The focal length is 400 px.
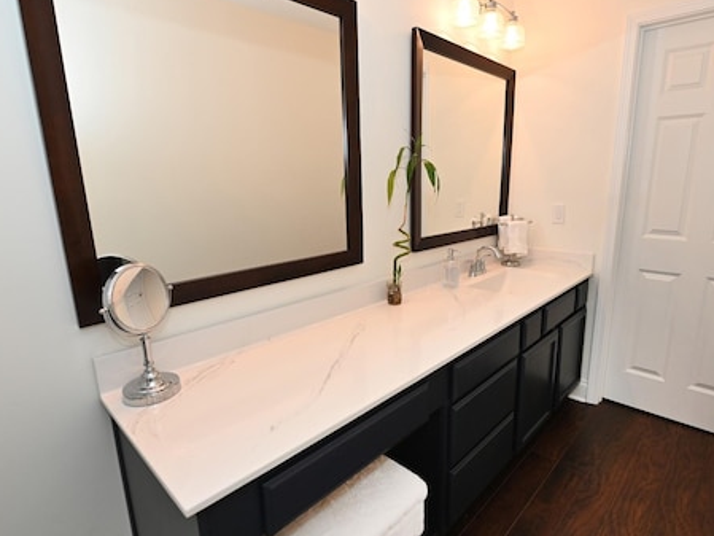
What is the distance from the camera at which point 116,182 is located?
1.11 meters

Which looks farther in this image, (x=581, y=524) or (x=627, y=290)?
(x=627, y=290)

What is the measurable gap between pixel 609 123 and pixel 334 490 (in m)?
2.21

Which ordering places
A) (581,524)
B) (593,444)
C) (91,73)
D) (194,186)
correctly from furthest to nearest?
(593,444), (581,524), (194,186), (91,73)

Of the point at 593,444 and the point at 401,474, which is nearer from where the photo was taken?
the point at 401,474

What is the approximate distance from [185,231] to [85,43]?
51cm

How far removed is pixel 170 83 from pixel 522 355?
63.8 inches

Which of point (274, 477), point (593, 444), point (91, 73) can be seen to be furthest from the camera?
point (593, 444)

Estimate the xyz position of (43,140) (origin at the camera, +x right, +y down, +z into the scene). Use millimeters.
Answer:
(-726, -297, 986)

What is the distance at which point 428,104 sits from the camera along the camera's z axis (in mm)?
1875

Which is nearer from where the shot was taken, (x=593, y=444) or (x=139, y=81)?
(x=139, y=81)

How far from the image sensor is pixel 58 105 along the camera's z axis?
0.99m

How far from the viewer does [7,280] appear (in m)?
0.98

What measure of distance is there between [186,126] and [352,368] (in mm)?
870

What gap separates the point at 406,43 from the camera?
5.68 feet

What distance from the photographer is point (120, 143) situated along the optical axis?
3.61 feet

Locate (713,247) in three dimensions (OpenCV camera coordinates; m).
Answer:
(1.80, -0.10, 1.87)

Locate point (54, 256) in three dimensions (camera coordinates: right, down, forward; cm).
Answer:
(-73, -3, 103)

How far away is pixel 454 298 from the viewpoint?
1849mm

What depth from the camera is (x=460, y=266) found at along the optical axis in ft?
7.28

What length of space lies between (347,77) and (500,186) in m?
1.31

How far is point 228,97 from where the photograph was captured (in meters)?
1.30

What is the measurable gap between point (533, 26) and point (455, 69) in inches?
27.2
